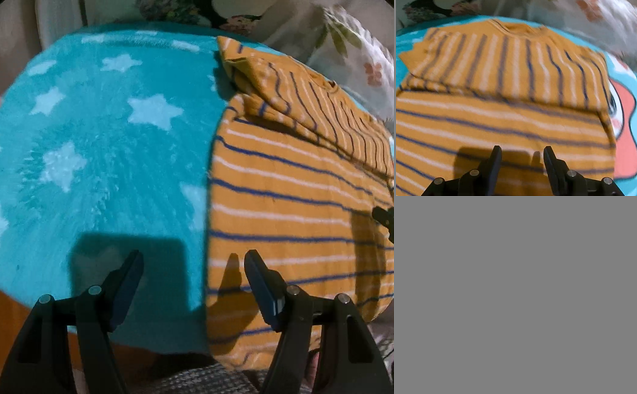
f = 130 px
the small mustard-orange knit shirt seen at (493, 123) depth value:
16.1 cm
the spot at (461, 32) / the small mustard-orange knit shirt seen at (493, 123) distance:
21.2 cm
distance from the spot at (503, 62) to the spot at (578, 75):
12.7 cm
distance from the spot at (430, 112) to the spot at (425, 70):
7.6 cm
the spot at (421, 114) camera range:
15.2 cm
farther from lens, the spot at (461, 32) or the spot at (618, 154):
the spot at (461, 32)
